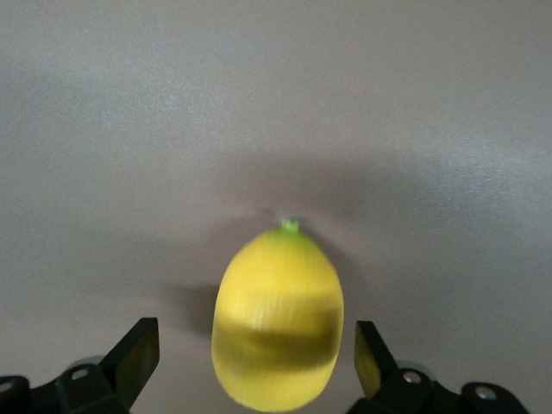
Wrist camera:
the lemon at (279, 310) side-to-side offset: Right: 1.0 cm.
